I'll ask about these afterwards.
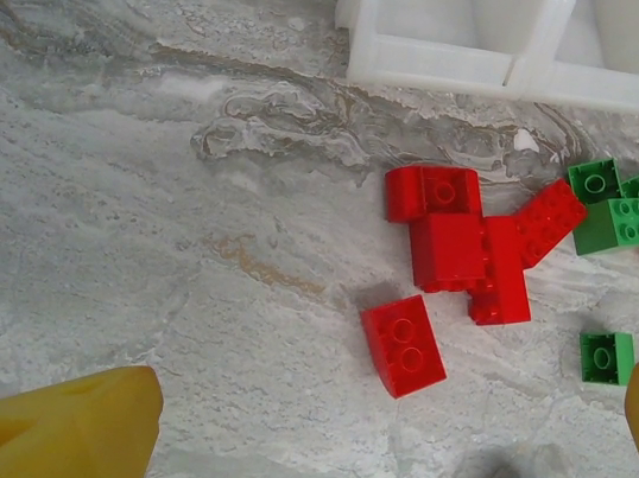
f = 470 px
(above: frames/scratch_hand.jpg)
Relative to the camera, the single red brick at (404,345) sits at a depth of 0.25m.
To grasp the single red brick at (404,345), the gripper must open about 0.04m.
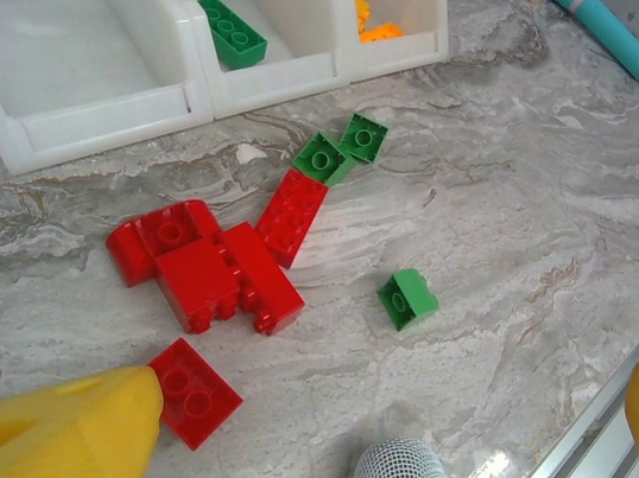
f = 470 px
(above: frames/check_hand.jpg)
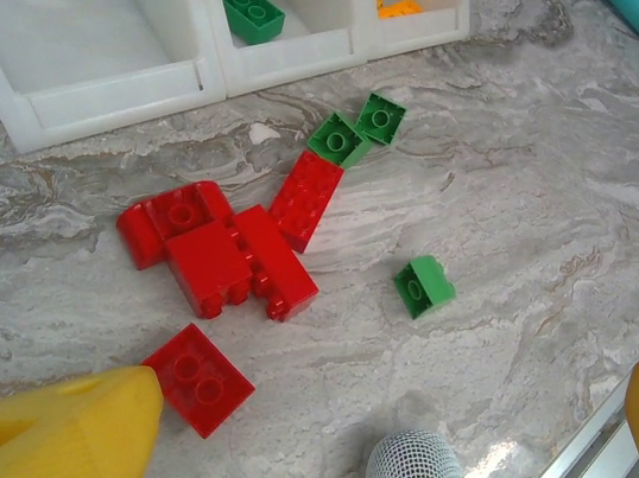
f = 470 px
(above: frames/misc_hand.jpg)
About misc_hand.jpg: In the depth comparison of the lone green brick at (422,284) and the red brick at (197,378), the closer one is the red brick.
